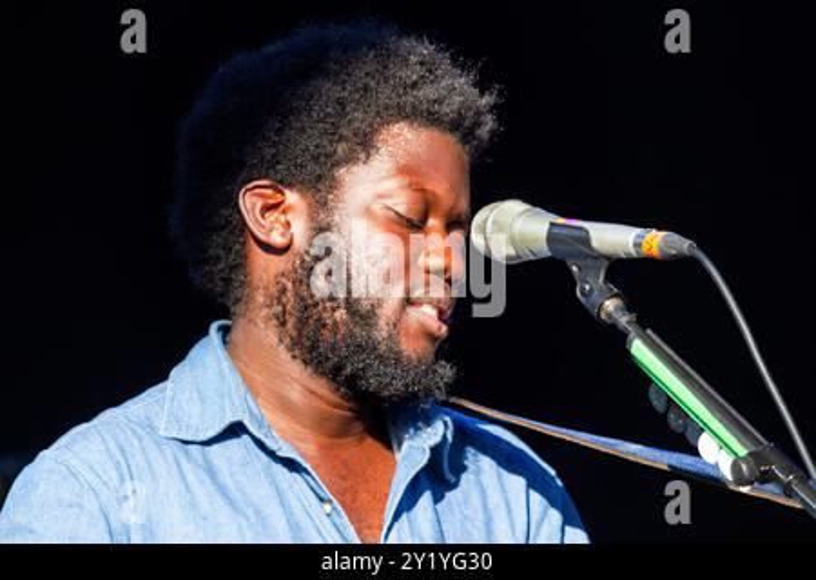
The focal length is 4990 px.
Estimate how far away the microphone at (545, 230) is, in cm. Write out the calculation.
Edges: (470, 239), (691, 240)
Physical span parallel to the image plane ≈ 19.8 cm
Span in the image = √((691 − 470)² + (240 − 239)²) = 221 px
Distance from the camera = focal length × physical span / span in the image = 4990 × 19.8 / 221 = 447.1 cm
